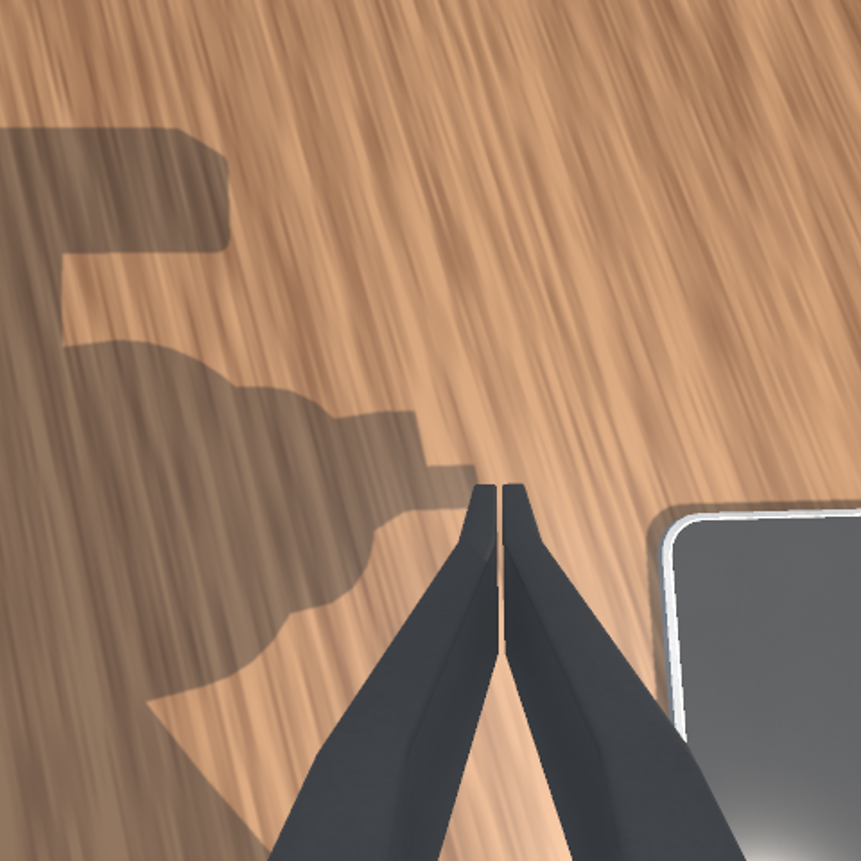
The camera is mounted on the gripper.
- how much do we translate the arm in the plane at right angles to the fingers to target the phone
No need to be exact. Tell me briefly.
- 0.08 meters right and 0.05 meters down, then it's aligned.
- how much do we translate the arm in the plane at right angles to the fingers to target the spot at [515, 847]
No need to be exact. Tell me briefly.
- 0.00 meters right and 0.09 meters down, then it's aligned.
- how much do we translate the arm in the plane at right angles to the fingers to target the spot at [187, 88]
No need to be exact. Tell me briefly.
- 0.09 meters left and 0.09 meters up, then it's aligned.
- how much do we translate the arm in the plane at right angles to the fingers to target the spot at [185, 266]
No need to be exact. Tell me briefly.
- 0.09 meters left and 0.04 meters up, then it's aligned.
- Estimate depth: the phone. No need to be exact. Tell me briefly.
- That's 0.19 meters.
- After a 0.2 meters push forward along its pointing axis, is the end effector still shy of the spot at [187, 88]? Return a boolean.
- False
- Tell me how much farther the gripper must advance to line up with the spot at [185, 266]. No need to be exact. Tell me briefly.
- Roughly 0.08 meters ahead of the tips.
